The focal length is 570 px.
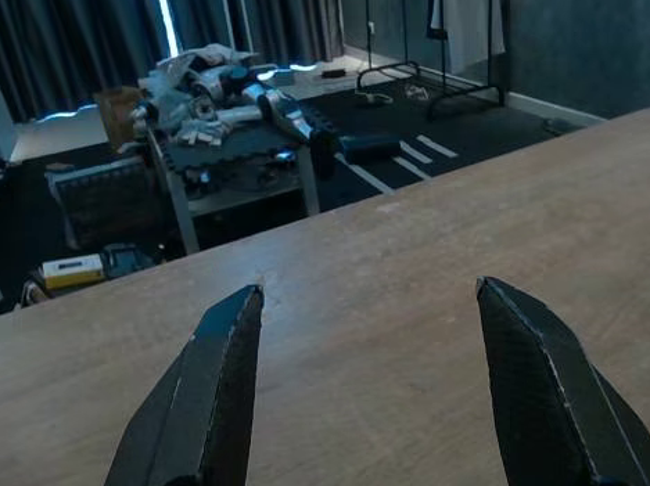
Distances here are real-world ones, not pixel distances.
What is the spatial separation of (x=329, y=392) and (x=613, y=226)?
333 millimetres

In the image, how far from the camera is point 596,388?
75mm

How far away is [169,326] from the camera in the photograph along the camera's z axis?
484mm

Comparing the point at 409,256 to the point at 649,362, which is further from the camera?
the point at 409,256

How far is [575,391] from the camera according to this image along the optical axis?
74 millimetres

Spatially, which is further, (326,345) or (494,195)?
(494,195)

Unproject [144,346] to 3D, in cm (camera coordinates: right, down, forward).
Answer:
(-14.9, 8.6, 46.4)

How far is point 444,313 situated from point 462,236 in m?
0.127

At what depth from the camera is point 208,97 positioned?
6.101 ft

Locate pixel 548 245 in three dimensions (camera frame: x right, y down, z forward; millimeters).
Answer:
(209, 3, 523)

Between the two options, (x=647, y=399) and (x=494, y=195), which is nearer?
(x=647, y=399)

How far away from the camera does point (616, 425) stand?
0.232ft

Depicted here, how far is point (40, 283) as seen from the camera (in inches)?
56.44

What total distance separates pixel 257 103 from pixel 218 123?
15.1cm

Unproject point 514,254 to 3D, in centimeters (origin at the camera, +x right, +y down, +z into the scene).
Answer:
(17.6, 1.1, 51.8)

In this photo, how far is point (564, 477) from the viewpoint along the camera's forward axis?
0.235 feet

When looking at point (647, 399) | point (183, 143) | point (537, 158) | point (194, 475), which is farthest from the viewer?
point (183, 143)

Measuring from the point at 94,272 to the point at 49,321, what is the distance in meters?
0.987

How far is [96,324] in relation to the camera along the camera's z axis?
50.0 centimetres

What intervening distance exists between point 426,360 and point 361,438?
0.274 ft

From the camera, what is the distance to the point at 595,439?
0.228ft

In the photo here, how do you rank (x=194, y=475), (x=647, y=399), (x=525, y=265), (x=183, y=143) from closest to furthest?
(x=194, y=475) < (x=647, y=399) < (x=525, y=265) < (x=183, y=143)

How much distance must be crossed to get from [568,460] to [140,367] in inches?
16.41
